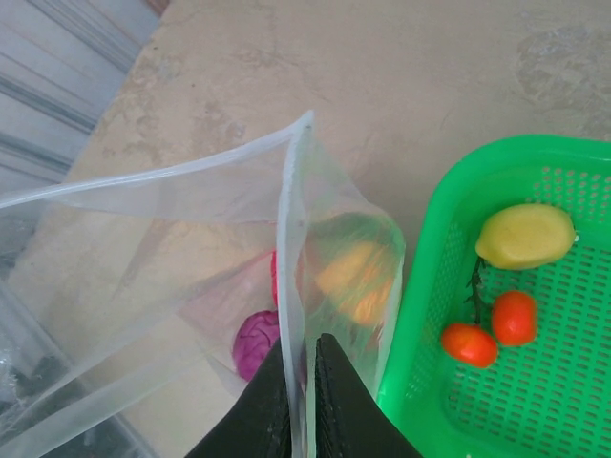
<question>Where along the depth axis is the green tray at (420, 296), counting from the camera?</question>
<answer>~26.0 centimetres.</answer>
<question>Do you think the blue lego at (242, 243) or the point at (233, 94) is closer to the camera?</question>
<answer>No blue lego in view.</answer>
